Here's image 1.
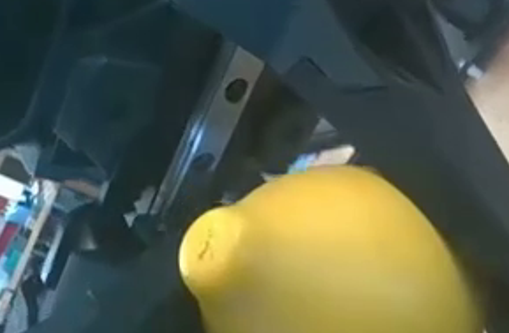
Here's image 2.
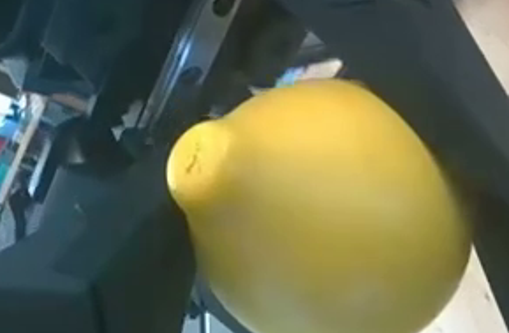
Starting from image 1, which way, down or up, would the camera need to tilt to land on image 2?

Down

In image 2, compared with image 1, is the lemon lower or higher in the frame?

Higher

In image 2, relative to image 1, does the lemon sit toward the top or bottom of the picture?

Top

